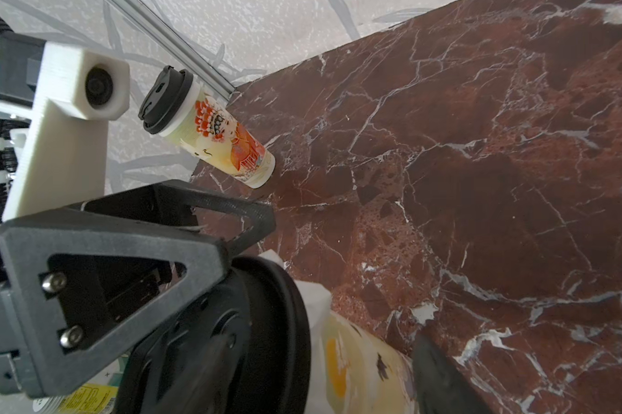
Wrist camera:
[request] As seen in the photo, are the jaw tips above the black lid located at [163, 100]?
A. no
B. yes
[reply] A
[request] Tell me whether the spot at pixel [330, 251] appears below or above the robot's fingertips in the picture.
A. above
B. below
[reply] A
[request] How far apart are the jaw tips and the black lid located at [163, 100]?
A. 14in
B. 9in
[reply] A
